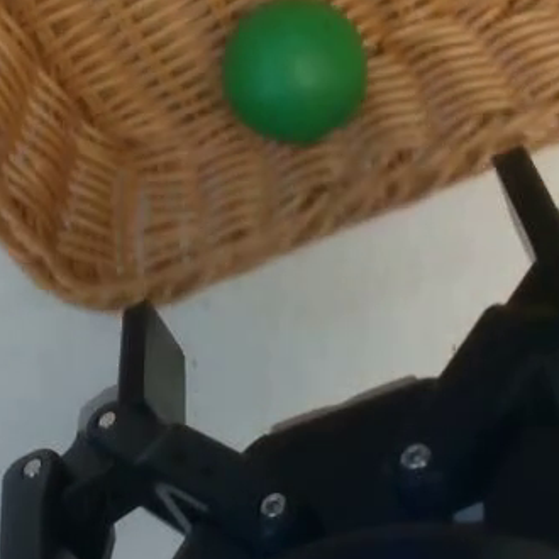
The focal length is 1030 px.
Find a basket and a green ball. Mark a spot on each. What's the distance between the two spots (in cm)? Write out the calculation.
Basket: at (53, 87), depth ~ 33.6 cm
Green ball: at (293, 70), depth ~ 29.6 cm
Difference across the image ~ 7.5 cm
Depth difference = 33.6 - 29.6 = 4.0 cm
Total distance = sqrt(difference across the image**2 + depth difference**2) = sqrt(7.5**2 + 4.0**2) = 8.5 cm
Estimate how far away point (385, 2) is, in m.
0.321
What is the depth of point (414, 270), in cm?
39.5
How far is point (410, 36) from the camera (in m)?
0.323
